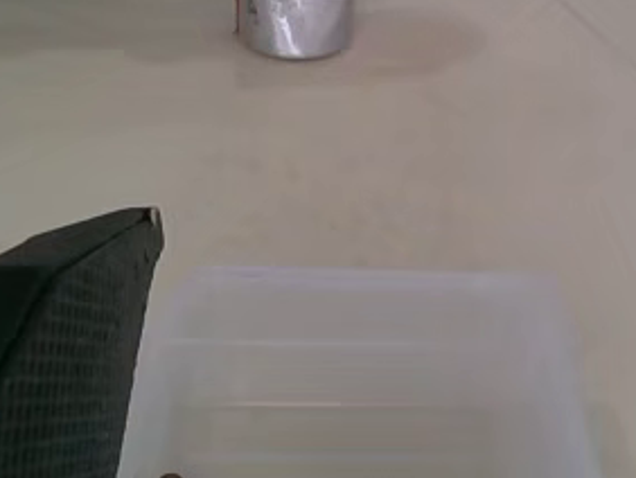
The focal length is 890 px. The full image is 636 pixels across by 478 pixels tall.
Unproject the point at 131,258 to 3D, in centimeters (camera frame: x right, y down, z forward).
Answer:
(-1.9, 0.2, 9.7)

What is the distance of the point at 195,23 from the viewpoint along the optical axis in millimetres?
398

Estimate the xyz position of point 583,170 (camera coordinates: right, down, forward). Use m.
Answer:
(0.104, -0.027, 0.340)

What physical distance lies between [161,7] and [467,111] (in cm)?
14.9

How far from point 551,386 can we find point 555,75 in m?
0.184

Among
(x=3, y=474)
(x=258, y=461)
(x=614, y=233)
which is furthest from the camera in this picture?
(x=614, y=233)

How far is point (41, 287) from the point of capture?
0.247ft

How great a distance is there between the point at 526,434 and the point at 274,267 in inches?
3.75

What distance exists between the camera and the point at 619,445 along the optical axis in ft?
0.787

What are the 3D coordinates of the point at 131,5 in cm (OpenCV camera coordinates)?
(-8.4, -10.7, 40.4)

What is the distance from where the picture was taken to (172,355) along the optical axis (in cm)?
26.1

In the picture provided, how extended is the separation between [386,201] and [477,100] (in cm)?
8.0

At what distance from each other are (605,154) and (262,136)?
0.137 meters

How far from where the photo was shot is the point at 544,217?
31.8cm

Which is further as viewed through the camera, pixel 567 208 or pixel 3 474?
pixel 567 208

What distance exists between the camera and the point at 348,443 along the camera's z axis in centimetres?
24.2

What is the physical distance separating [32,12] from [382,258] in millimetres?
205

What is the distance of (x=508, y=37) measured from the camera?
16.25 inches

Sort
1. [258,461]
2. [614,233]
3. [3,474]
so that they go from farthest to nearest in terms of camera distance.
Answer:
[614,233] > [258,461] > [3,474]

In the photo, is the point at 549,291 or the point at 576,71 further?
the point at 576,71

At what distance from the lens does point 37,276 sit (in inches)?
3.00

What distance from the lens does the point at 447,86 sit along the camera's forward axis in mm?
377
